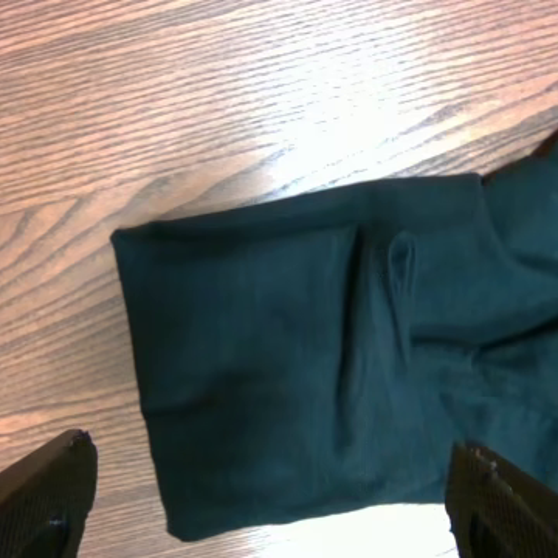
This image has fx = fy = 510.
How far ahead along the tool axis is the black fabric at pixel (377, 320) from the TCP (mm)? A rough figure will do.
Approximately 195 mm.
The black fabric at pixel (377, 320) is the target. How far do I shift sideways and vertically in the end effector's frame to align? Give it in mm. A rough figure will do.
Go 63 mm right and 85 mm down.
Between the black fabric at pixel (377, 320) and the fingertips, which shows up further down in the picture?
In the picture, the fingertips appear further down.
